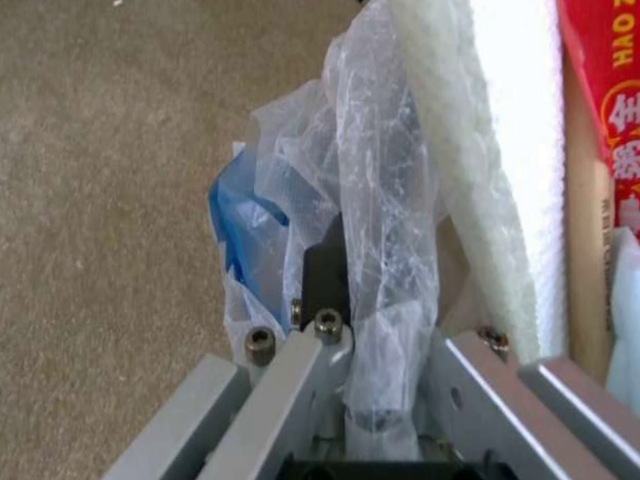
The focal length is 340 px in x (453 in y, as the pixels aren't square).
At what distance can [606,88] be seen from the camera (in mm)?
103

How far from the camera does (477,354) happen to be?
85 millimetres

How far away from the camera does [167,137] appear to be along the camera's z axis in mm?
438

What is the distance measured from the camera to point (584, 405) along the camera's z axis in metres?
0.072

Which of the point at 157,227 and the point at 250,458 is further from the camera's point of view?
the point at 157,227

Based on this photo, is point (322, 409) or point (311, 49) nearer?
point (322, 409)

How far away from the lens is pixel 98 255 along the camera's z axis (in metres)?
0.369

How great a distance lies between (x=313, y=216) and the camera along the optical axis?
14.6 centimetres

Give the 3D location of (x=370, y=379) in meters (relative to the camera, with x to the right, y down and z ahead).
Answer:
(0.014, 0.029, 0.095)

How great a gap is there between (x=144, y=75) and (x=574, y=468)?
0.528 metres

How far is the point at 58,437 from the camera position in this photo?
0.315m

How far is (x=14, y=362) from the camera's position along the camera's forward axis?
0.326m

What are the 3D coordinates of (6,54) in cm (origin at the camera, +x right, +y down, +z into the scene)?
(-39.2, -17.4, 42.3)

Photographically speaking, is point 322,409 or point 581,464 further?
point 322,409

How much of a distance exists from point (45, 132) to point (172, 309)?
0.227 meters

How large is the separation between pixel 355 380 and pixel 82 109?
47.0cm

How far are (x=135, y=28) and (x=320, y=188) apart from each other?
47.9cm

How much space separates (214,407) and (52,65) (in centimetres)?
51.8

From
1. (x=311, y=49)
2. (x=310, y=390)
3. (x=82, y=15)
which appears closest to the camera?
(x=310, y=390)

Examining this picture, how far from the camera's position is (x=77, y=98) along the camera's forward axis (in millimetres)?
424

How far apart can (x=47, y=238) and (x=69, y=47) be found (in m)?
0.210

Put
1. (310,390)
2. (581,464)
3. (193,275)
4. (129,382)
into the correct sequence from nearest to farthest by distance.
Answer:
1. (581,464)
2. (310,390)
3. (129,382)
4. (193,275)

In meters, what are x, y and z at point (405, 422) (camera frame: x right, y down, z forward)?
(0.024, 0.038, 0.094)
